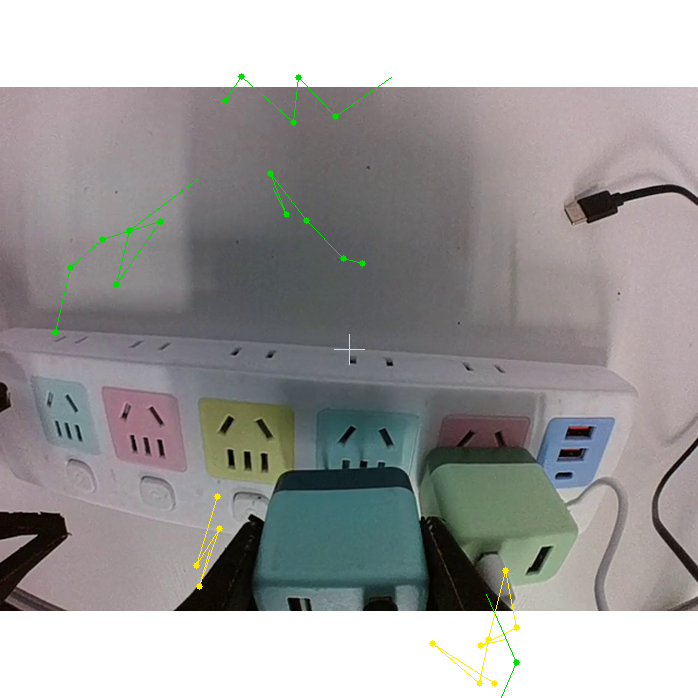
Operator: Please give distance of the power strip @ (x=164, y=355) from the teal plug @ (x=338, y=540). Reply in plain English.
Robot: The direct distance between the power strip @ (x=164, y=355) and the teal plug @ (x=338, y=540) works out to 3.6 inches.
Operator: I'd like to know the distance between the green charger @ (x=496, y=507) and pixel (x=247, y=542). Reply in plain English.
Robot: The vector from the green charger @ (x=496, y=507) to pixel (x=247, y=542) has a length of 2.7 inches.
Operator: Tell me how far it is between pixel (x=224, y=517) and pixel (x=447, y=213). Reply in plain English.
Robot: A string stretched from pixel (x=224, y=517) to pixel (x=447, y=213) would measure 5.8 inches.
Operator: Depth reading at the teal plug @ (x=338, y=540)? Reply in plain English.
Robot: The estimated depth of the teal plug @ (x=338, y=540) from the camera is 3.1 inches.
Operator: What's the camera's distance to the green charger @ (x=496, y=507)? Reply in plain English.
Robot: The range from the camera to the green charger @ (x=496, y=507) is 3.7 inches.
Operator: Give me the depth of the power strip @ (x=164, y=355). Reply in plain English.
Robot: Along the camera's viewing axis, the power strip @ (x=164, y=355) is 5.0 inches out.
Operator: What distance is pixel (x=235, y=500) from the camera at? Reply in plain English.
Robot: Pixel (x=235, y=500) lies at roughly 5.3 inches from the camera.
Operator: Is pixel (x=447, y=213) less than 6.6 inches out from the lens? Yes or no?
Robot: yes
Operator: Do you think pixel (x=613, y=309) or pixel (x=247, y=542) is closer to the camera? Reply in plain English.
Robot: When pixel (x=613, y=309) and pixel (x=247, y=542) are compared by distance to the camera, the closer is pixel (x=247, y=542).
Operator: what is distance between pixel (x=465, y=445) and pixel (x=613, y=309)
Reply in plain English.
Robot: The distance of pixel (x=465, y=445) from pixel (x=613, y=309) is about 3.7 inches.
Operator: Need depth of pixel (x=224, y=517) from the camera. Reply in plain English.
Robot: Along the camera's viewing axis, pixel (x=224, y=517) is 5.4 inches out.
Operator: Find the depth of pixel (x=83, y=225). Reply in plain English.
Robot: The distance between the lens and pixel (x=83, y=225) is 5.2 inches.
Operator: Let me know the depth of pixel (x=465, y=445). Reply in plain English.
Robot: From where the picture was taken, pixel (x=465, y=445) is about 4.9 inches away.
